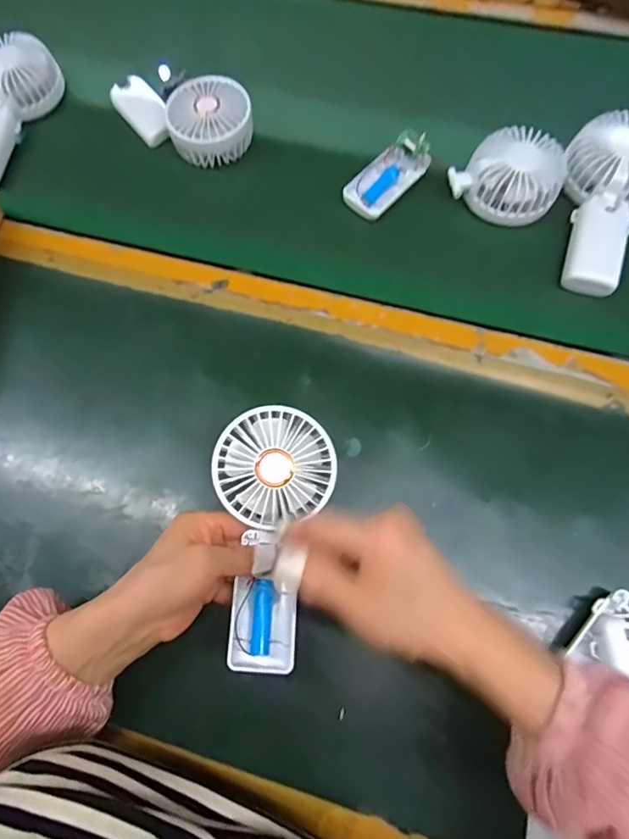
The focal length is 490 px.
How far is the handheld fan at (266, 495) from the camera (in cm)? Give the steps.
Endpoints: (274, 404), (274, 674)
True size ≈ 19.4 cm
Size in pixels = 674 - 404 = 270 px
Distance from the camera = focal length * true size / size in pixels = 490 * 19.4 / 270 = 35.2 cm
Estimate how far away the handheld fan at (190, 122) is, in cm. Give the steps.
Endpoints: (113, 105), (251, 106)
True size ≈ 14.7 cm
Size in pixels = sqrt((251 - 113)^2 + (106 - 105)^2) = 138 px
Distance from the camera = focal length * true size / size in pixels = 490 * 14.7 / 138 = 52.2 cm
